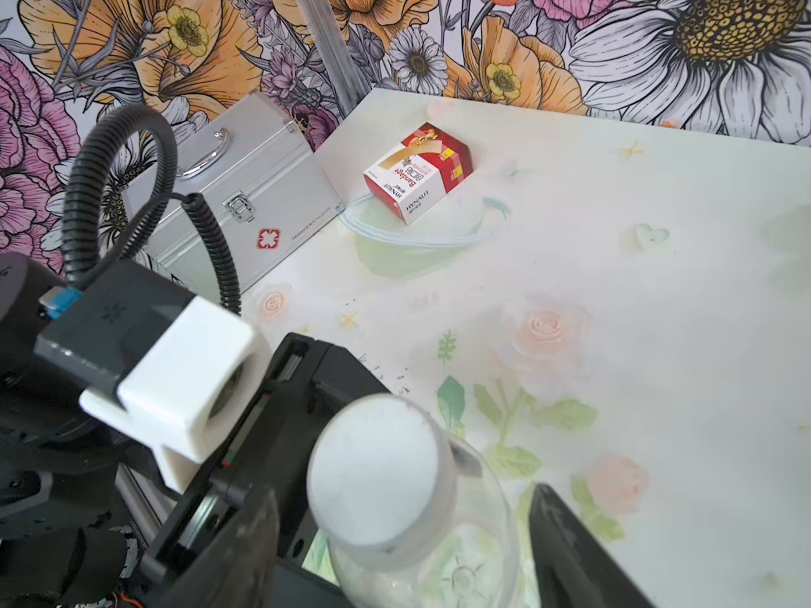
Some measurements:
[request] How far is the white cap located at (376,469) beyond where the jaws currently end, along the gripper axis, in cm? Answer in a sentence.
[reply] Along the tool axis, the white cap located at (376,469) sits beyond the tool tip by 0.8 centimetres.
